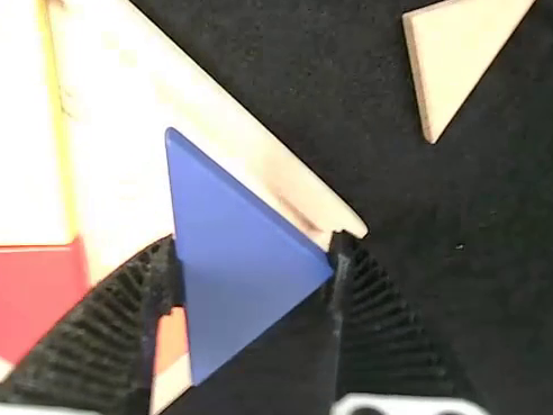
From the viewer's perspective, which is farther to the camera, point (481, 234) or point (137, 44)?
point (481, 234)

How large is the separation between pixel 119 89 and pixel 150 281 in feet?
0.19

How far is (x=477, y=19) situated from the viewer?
0.13 metres

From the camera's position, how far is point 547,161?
159 mm

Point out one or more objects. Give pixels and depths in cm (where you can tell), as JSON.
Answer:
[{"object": "square wooden tray", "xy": [135, 50], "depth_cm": 13.0}, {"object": "dark blue triangle", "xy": [235, 240]}, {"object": "bare wooden triangle", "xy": [470, 36], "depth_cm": 13.1}]

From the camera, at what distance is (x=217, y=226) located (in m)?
0.12

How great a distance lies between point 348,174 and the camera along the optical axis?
0.508 feet

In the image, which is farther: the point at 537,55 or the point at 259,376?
the point at 259,376

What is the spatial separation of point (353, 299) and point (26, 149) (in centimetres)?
9.5

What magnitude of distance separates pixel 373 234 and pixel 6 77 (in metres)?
0.12

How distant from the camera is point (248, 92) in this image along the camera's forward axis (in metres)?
0.14

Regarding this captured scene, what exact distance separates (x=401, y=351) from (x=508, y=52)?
0.10 metres

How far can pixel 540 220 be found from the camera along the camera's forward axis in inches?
6.56

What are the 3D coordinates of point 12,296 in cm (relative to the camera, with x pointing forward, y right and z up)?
(15.4, -8.1, -2.7)

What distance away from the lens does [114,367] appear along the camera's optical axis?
86mm

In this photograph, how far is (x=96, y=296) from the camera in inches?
4.04

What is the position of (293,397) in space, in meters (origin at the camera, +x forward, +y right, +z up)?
(0.186, 0.006, -0.067)
